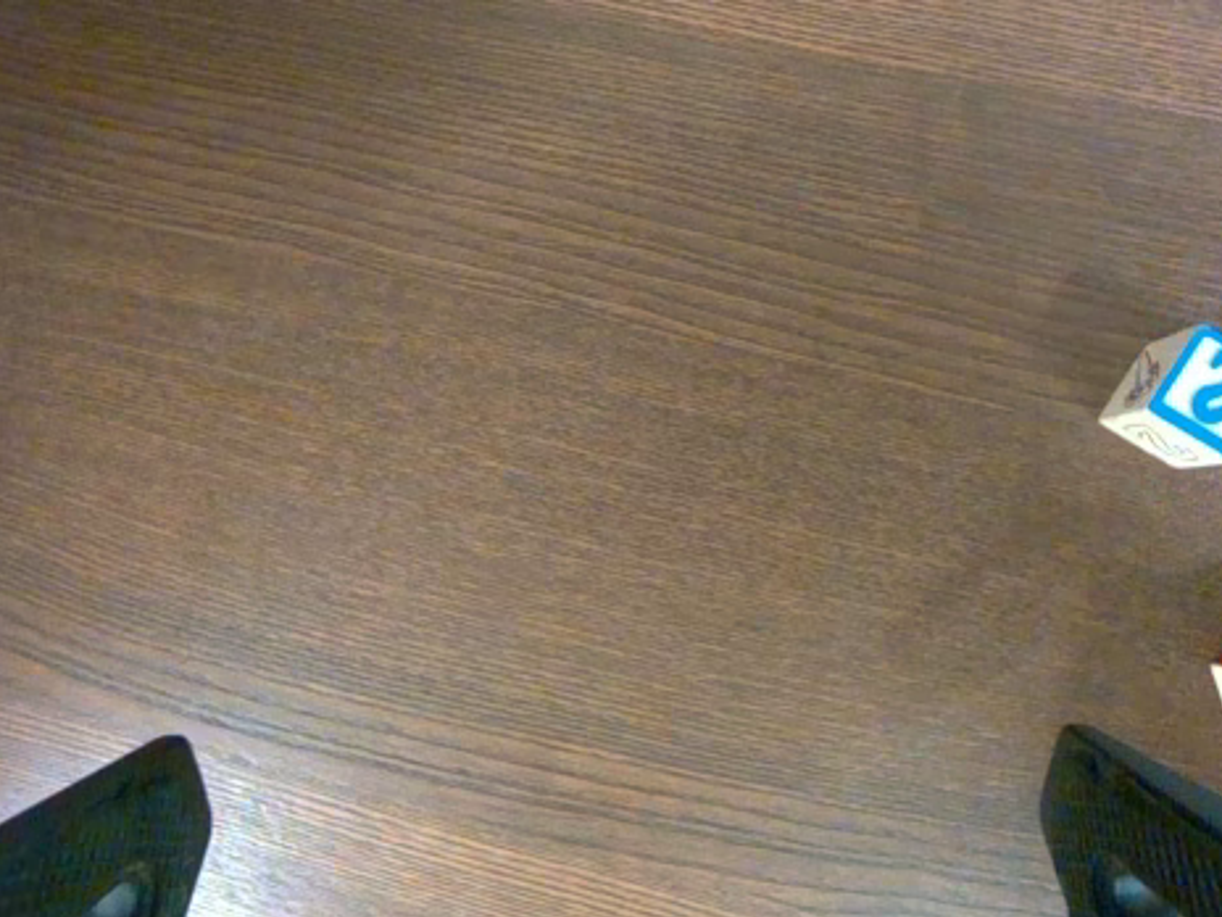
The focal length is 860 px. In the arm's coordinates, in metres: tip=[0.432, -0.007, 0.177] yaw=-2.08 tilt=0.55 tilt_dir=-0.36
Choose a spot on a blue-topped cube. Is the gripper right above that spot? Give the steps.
Blue-topped cube: at (1199, 396)
Spot straight below the gripper: (678, 630)
Gap right in the image ≈ 0.148 m
Gap up in the image ≈ 0.070 m
Image right, in the arm's axes = (cos(yaw), sin(yaw)) = (cos(-2.08), sin(-2.08)) = (-0.487, -0.873)
Image up, in the arm's axes = (-sin(yaw), cos(yaw)) = (0.873, -0.487)
Move = gap right * image right + gap up * image up = 0.148 * (-0.487, -0.873) + 0.070 * (0.873, -0.487) = (-0.011, -0.163) m
New position = tip + move = (0.432, -0.007) + (-0.011, -0.163) = (0.421, -0.170) m
Distance to move = sqrt((-0.011)^2 + (-0.163)^2) = 0.163 m
Lined up (within 0.02 m)? 0.163 >= 0.02, so no
